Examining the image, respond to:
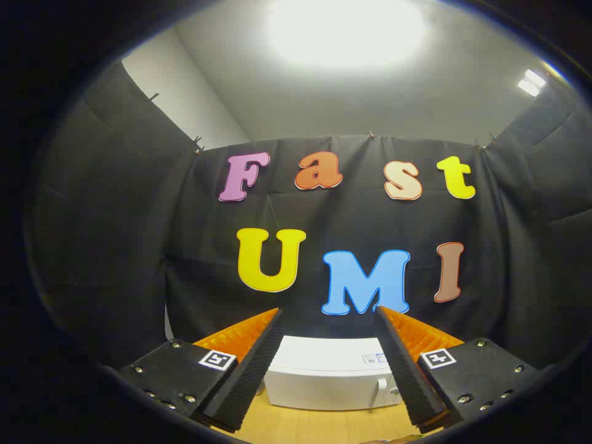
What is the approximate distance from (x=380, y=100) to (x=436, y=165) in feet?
4.712

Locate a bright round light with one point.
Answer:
(344, 28)

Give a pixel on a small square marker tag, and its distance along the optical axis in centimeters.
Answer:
(218, 359), 6.9 centimeters

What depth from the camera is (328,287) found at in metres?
0.731

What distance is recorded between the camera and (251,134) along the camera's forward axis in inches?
99.63

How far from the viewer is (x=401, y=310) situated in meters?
0.625

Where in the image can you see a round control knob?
[395,391]

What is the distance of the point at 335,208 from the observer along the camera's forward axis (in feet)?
2.743

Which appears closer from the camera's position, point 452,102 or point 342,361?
point 342,361

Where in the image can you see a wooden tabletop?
(325, 425)

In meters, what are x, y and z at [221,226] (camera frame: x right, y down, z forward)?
(-0.358, 0.022, 0.927)

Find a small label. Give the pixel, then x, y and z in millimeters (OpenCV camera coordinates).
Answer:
(374, 358), at (208, 462, 429)

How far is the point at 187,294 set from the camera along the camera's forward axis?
847 millimetres

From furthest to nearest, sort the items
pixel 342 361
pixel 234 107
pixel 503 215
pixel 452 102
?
pixel 234 107, pixel 452 102, pixel 503 215, pixel 342 361

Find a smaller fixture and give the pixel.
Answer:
[532,82]

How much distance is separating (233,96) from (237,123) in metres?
0.475

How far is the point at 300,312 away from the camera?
0.723m

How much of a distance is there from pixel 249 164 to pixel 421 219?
2.984ft

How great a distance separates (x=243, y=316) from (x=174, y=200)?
0.796 metres

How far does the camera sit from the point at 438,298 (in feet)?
1.983

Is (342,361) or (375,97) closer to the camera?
(342,361)

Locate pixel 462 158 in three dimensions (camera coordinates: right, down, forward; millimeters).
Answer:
(886, -422, 775)

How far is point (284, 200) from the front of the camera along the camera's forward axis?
2.979 ft
